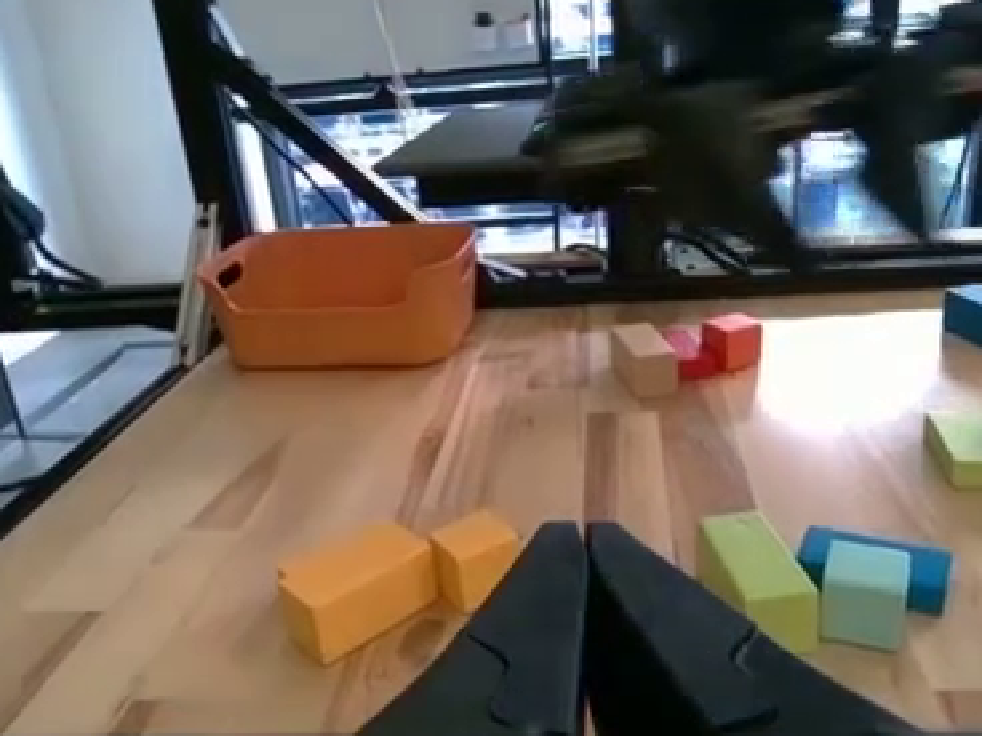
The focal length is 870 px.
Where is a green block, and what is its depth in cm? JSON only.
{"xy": [753, 577], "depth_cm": 33.4}
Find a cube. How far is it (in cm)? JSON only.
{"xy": [868, 572], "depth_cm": 33.3}
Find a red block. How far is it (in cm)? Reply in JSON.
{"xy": [695, 358], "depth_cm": 58.1}
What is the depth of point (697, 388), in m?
0.573
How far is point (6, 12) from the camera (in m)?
2.973
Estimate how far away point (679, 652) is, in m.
0.071
